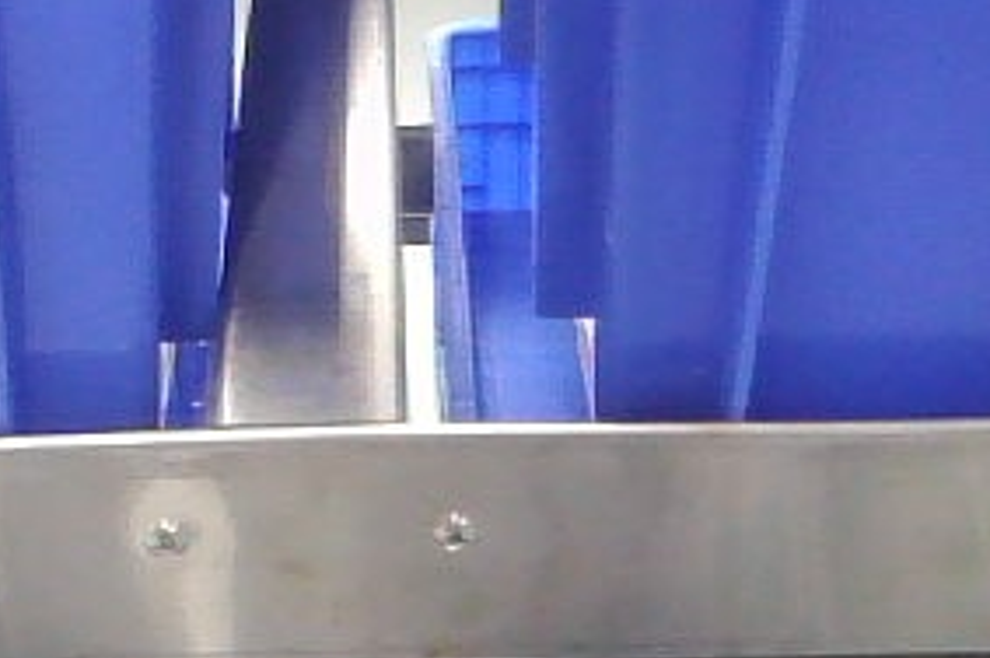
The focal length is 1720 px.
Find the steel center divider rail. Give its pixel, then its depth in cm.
(313, 330), 35.8 cm
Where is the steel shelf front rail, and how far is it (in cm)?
(253, 600), 35.5 cm
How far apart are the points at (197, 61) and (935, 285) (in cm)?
14.8
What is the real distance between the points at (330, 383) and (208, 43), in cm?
7.3
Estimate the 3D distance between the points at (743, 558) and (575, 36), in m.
0.11
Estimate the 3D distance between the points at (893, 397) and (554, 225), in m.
0.08
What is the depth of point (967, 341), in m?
0.34
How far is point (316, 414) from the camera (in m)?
0.34
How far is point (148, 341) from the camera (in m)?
0.34
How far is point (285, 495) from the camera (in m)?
0.34
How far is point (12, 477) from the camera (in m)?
0.33
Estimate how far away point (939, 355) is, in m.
0.34
